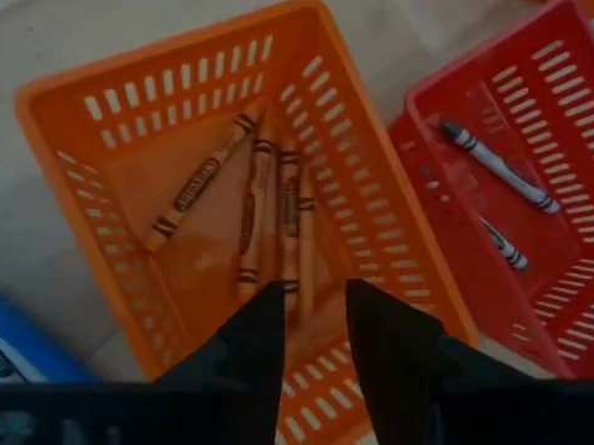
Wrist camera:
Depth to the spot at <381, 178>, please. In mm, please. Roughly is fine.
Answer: 164 millimetres
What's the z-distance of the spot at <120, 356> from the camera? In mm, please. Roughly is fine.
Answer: 173 millimetres
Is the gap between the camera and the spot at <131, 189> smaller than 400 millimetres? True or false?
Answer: true
